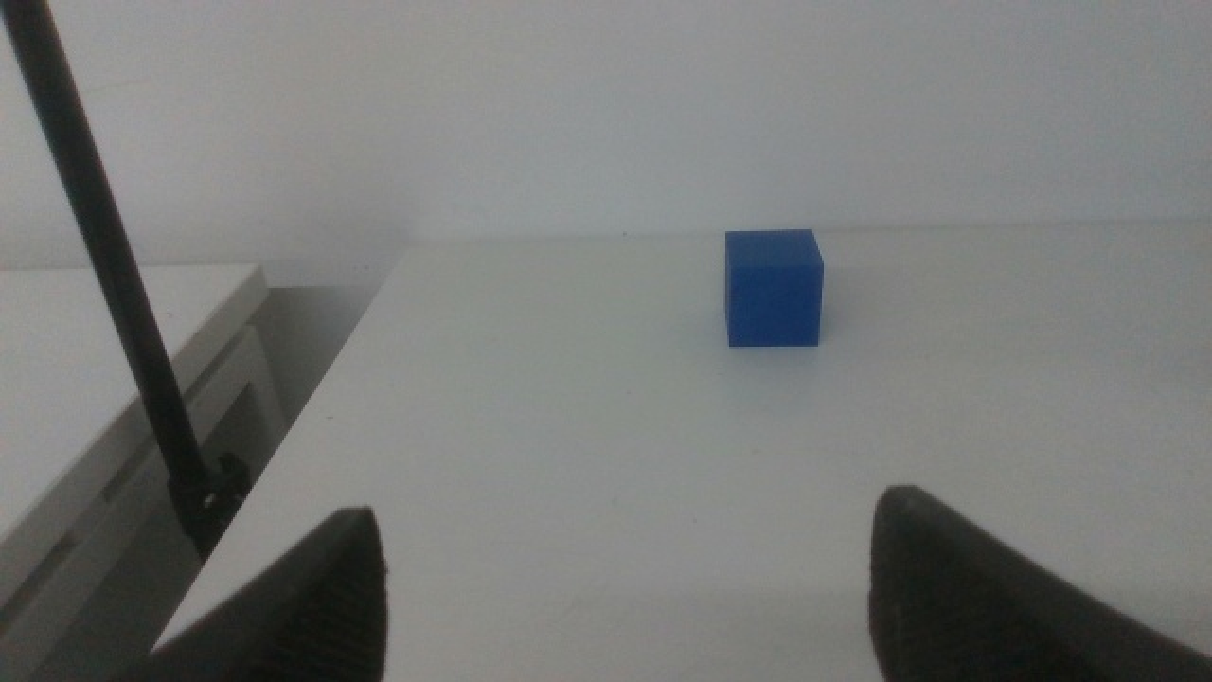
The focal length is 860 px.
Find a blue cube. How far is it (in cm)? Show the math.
Position in the image: (773, 287)
Edges: (774, 232), (774, 345)
Apparent size = 345 - 232 = 113 px
Real size: about 6.4 cm
Distance from the camera = focal length * real size / apparent size = 860 * 6.4 / 113 = 48.7 cm
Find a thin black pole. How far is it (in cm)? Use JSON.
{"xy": [116, 266], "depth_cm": 40.6}
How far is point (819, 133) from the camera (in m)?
0.58
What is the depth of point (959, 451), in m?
0.39
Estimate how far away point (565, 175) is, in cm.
60.9
